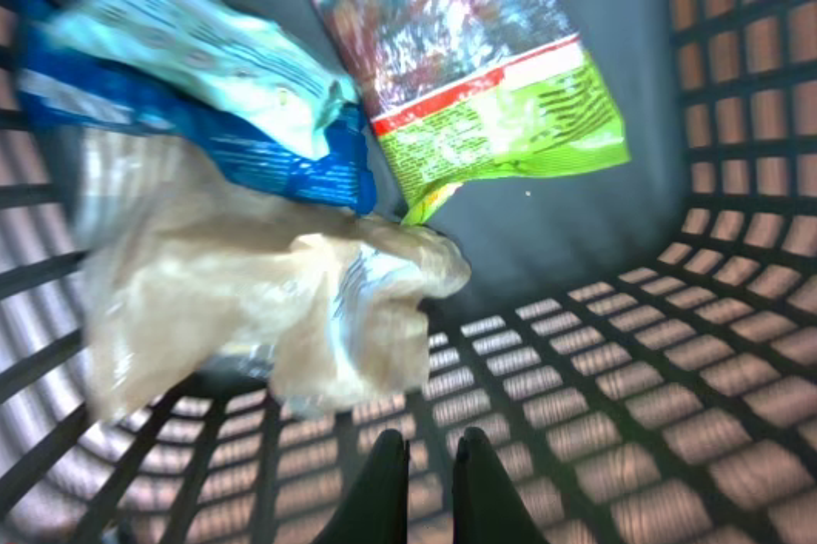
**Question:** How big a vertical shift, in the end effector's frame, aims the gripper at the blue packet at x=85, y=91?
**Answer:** Around 1.9 in up, I think.

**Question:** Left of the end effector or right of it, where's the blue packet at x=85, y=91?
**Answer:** Pretty sure it's left.

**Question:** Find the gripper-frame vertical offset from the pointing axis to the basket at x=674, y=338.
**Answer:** Shift 2.4 in down.

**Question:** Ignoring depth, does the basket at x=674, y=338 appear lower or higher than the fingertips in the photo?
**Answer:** In the photo, the basket at x=674, y=338 appears higher than the fingertips.

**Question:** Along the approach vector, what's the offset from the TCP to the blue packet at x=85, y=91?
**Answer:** Something like 6.8 in.

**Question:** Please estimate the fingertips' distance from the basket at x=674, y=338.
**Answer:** 7.5 in in a straight line.

